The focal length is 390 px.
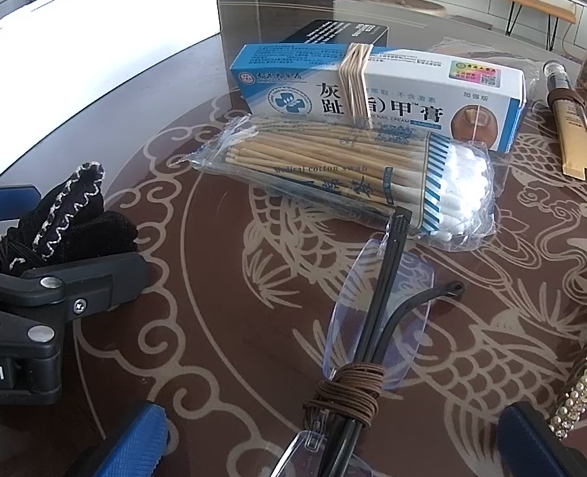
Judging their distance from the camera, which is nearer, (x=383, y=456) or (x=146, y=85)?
(x=383, y=456)

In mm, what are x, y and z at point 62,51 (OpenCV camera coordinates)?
(-179, -149, 240)

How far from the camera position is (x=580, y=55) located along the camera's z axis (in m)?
1.76

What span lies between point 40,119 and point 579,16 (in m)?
2.67

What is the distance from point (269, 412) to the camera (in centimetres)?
11.0

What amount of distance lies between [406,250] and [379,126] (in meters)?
0.06

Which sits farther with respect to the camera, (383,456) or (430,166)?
(430,166)

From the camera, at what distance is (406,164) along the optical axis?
146mm

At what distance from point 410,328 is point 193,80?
9.97 inches

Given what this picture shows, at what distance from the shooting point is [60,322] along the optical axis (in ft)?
0.32

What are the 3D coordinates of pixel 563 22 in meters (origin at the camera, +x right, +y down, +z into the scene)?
(1.577, -1.416, 1.724)

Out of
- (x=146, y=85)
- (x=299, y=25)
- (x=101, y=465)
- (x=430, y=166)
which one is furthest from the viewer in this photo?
(x=299, y=25)

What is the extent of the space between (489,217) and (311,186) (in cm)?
7.4

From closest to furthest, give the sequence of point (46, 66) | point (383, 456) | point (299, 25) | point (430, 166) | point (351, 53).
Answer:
1. point (383, 456)
2. point (430, 166)
3. point (351, 53)
4. point (46, 66)
5. point (299, 25)

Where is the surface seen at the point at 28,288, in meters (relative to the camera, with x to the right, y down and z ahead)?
(-0.077, 0.011, 0.095)

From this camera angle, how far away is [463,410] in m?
0.10

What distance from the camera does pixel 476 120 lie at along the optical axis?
0.16m

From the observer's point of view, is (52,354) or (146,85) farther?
(146,85)

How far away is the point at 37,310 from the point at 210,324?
0.06 m

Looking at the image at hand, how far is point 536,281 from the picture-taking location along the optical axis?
13.5 cm

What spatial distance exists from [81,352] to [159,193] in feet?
0.29

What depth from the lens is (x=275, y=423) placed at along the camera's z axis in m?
0.11

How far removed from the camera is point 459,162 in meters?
0.15
